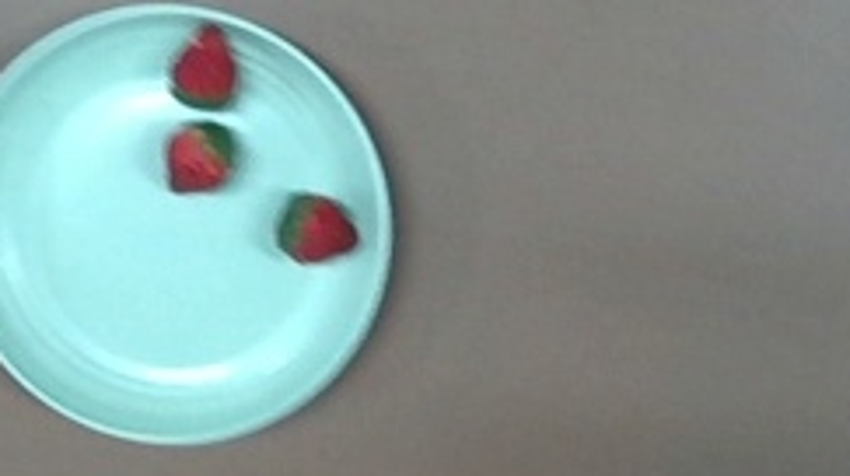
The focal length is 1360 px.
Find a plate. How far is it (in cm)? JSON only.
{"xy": [117, 295], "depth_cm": 63.9}
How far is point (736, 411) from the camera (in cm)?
64.6
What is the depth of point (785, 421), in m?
0.647
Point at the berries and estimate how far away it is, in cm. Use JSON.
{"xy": [208, 71], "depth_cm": 59.4}
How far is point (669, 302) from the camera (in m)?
0.638
